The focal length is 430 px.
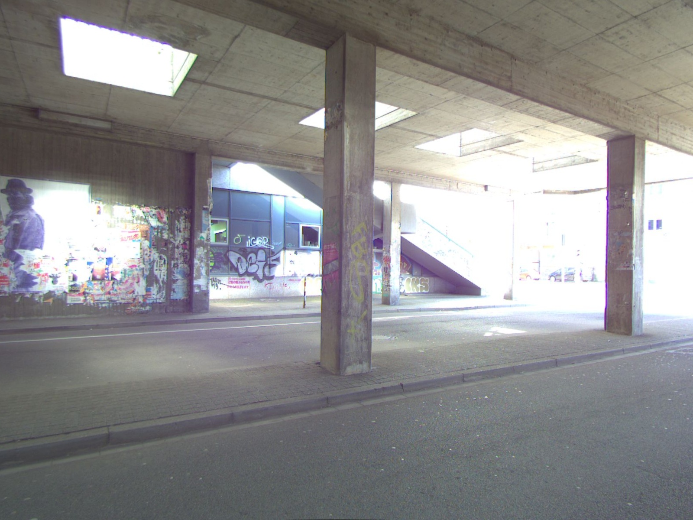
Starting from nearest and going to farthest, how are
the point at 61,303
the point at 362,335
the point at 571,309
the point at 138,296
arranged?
the point at 362,335
the point at 61,303
the point at 138,296
the point at 571,309

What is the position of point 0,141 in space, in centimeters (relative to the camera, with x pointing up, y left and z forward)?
(269, 816, 997)

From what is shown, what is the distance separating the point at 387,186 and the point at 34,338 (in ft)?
38.3

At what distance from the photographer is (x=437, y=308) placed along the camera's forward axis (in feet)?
48.5

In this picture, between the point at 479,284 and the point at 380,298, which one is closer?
the point at 380,298

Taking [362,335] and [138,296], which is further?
[138,296]

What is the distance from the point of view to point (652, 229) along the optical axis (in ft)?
142

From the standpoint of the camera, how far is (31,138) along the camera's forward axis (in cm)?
1030

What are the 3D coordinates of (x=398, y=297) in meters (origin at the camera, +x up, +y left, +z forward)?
(-1.47, -2.12, 17.58)

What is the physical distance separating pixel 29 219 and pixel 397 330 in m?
9.20

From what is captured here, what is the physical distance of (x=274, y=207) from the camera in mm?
17386

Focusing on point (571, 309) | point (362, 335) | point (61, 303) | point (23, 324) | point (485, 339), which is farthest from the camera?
point (571, 309)

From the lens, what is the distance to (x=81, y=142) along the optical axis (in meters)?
10.9

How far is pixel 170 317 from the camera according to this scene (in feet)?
35.6

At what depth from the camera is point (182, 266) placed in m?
12.2

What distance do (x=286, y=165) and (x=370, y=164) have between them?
9.02m

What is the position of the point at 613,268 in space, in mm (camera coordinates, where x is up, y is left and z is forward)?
(-181, -5731, 9255)

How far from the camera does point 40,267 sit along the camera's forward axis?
10390 mm

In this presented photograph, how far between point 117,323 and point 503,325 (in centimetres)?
936

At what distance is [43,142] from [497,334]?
452 inches

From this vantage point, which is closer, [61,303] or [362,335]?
[362,335]

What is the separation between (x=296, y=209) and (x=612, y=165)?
38.1 ft

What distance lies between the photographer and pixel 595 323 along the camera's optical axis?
1023 centimetres
